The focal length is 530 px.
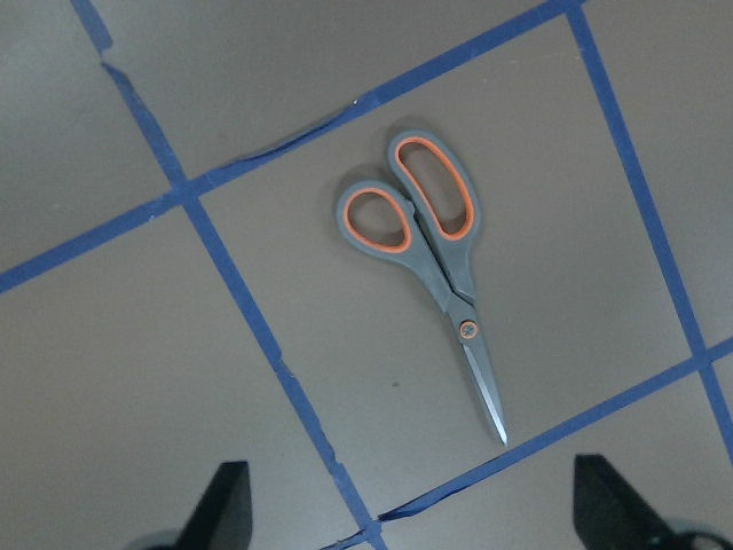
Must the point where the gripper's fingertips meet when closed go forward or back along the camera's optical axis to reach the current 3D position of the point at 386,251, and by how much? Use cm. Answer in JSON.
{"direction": "forward", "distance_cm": 14.4}

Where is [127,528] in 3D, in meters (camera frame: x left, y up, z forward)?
(0.148, -0.156, 0.326)

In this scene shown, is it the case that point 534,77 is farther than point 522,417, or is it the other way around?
point 522,417

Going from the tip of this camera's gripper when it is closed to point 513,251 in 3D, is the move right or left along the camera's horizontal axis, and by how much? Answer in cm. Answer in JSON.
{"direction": "right", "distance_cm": 7.5}

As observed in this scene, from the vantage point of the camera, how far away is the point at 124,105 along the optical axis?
286mm

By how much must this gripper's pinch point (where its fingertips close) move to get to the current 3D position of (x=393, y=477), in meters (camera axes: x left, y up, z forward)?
(-0.004, -0.070, 0.176)

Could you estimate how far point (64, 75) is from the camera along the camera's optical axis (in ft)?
0.921

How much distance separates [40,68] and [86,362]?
0.162 m

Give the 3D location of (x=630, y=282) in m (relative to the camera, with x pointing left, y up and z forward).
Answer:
(-0.162, -0.004, 0.329)

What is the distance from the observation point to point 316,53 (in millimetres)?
291

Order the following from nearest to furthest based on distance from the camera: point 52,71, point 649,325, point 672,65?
point 52,71
point 672,65
point 649,325

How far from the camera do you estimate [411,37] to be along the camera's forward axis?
0.294 meters

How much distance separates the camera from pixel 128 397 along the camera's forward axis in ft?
1.026

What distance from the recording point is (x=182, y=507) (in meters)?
0.327

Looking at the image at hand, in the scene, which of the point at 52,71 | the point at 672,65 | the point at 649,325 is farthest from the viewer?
the point at 649,325

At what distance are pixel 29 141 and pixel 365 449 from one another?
10.22 inches

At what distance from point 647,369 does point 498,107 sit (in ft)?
0.628

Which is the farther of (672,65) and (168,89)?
(672,65)

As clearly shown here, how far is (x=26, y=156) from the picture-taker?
0.937 feet

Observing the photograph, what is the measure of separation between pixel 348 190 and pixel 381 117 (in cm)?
4.6

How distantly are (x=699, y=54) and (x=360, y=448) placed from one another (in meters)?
0.310

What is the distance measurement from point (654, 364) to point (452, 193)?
6.80 inches

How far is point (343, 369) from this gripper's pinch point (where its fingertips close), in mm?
165

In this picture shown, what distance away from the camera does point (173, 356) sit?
1.021 feet

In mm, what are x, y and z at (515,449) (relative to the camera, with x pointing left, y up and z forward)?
(-94, -112, 341)

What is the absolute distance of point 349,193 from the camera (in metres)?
0.297
